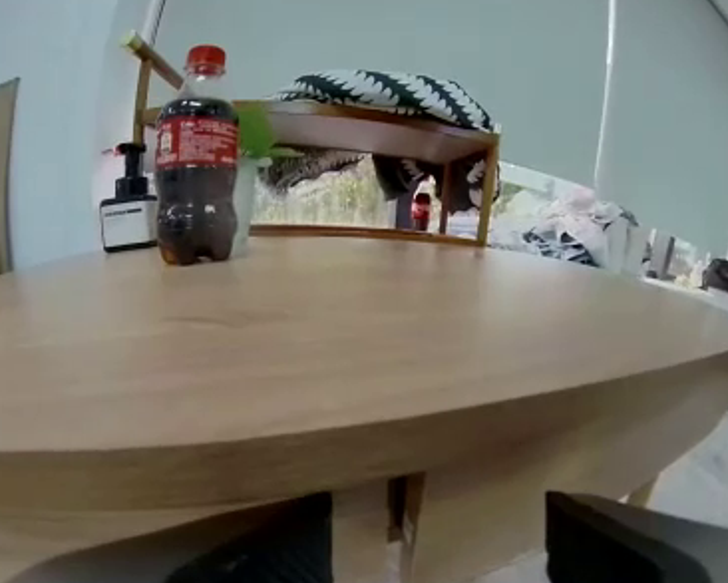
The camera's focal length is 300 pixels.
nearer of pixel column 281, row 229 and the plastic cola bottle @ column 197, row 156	the plastic cola bottle @ column 197, row 156
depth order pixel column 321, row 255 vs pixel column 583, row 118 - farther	pixel column 583, row 118
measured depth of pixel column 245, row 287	151 mm
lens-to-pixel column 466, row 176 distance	706 mm
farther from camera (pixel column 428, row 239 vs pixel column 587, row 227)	pixel column 587, row 227
